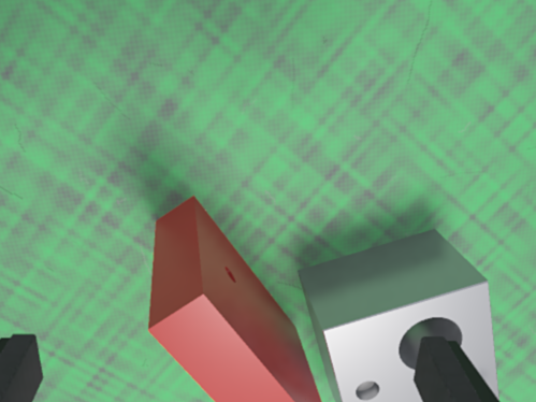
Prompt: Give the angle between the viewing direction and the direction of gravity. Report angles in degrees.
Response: 24 degrees

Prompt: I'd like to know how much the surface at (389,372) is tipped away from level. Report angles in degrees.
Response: 0 degrees

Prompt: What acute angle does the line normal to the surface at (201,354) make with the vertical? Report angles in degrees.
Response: 0 degrees

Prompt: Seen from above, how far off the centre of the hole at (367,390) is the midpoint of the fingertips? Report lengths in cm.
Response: 9.7 cm

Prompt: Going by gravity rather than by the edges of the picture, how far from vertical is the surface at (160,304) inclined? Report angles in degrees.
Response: 0 degrees

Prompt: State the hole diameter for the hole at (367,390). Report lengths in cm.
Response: 1.0 cm

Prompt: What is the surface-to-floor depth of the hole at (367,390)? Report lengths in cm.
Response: 0.6 cm

